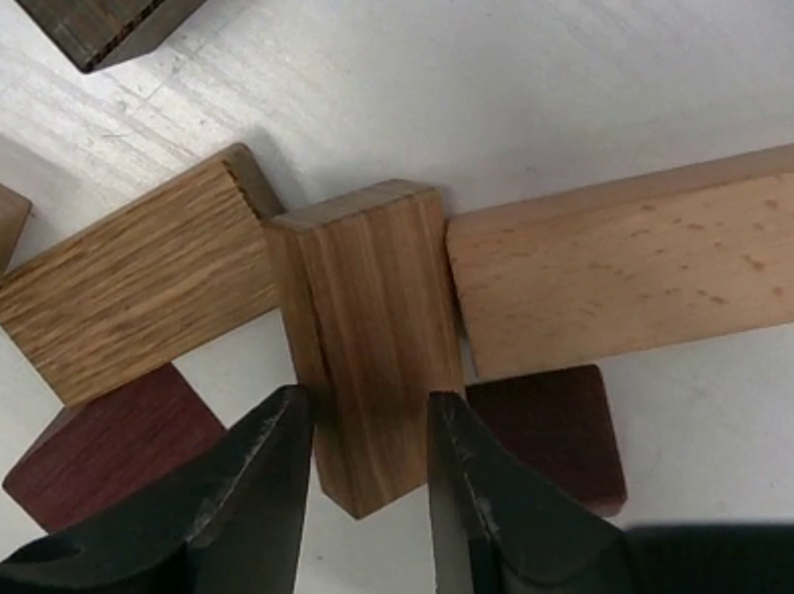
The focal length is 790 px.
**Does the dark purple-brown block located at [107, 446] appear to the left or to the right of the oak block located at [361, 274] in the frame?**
left

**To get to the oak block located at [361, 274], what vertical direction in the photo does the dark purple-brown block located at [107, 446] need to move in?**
up

